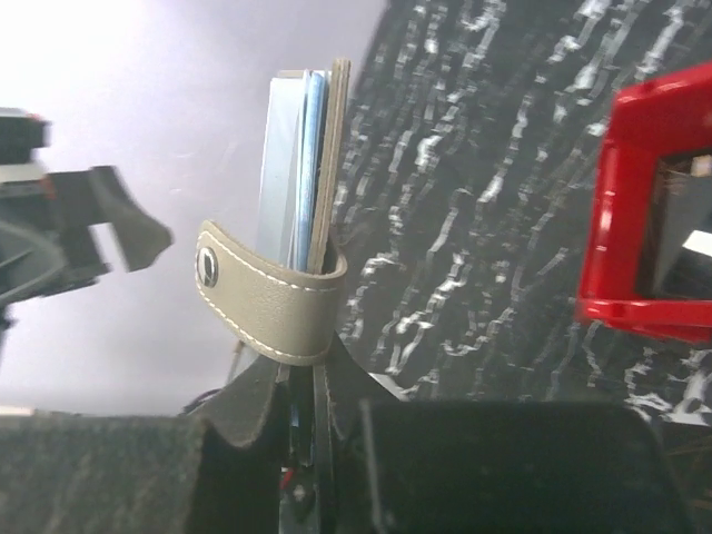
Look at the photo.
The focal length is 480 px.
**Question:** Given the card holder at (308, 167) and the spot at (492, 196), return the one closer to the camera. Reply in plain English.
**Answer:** Looking at the card holder at (308, 167) and the spot at (492, 196), the camera sits closer to the card holder at (308, 167).

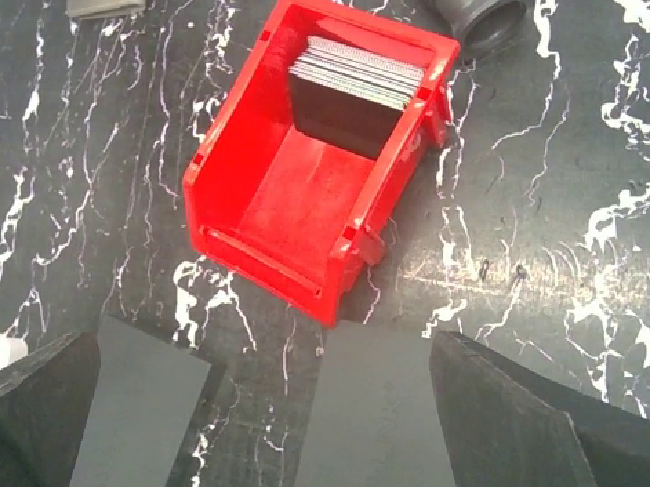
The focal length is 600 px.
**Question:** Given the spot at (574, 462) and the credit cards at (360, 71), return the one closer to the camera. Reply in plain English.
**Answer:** Looking at the spot at (574, 462) and the credit cards at (360, 71), the camera sits closer to the spot at (574, 462).

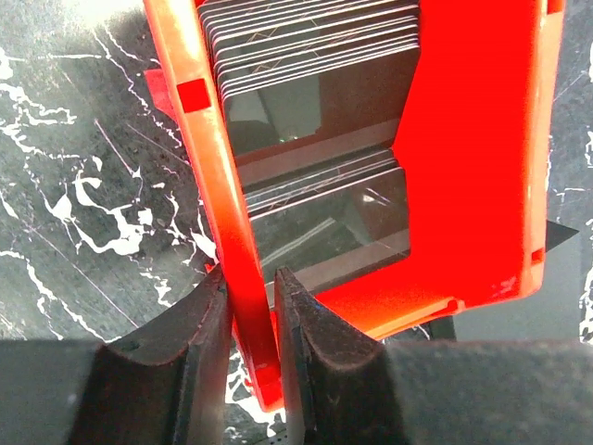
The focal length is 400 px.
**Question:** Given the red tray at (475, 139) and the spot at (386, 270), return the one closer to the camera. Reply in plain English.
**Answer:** Looking at the red tray at (475, 139) and the spot at (386, 270), the camera sits closer to the red tray at (475, 139).

